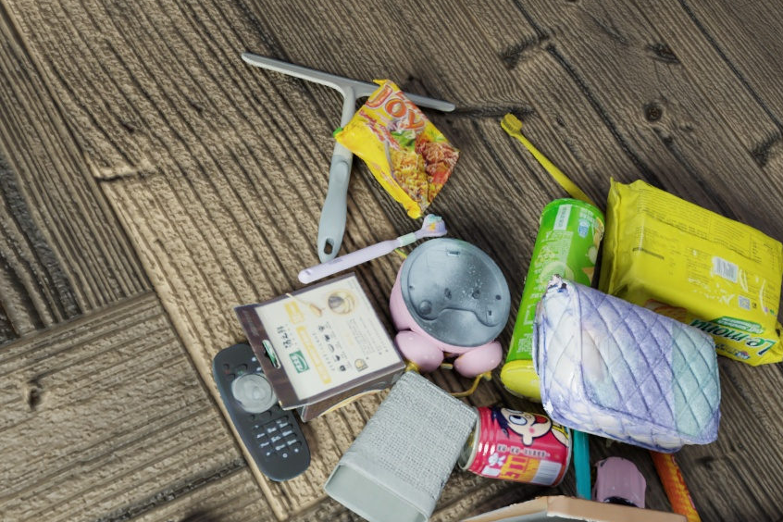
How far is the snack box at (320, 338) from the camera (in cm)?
79.1
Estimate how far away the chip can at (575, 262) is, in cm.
88.4
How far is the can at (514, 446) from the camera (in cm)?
80.2
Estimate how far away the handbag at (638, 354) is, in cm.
80.4
